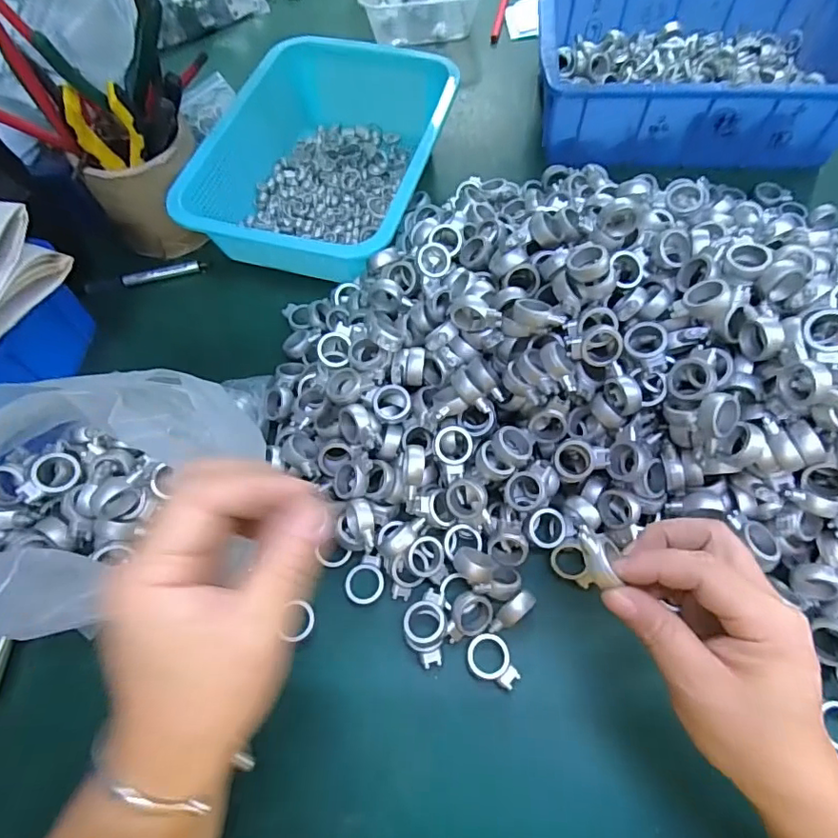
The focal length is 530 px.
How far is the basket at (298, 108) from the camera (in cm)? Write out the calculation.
Edges: (360, 42), (257, 266)
Physical size parallel to the image plane ~ 22.9 cm
Apparent size = sqrt((360 - 257)**2 + (266 - 42)**2) = 247 px
Depth = focal length * physical size / apparent size = 530 * 22.9 / 247 = 49.1 cm
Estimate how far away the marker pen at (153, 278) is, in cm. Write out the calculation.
Edges: (85, 291), (205, 264)
Physical size parallel to the image plane ~ 11.3 cm
Apparent size = sqrt((205 - 85)**2 + (291 - 264)**2) = 123 px
Depth = focal length * physical size / apparent size = 530 * 11.3 / 123 = 48.7 cm
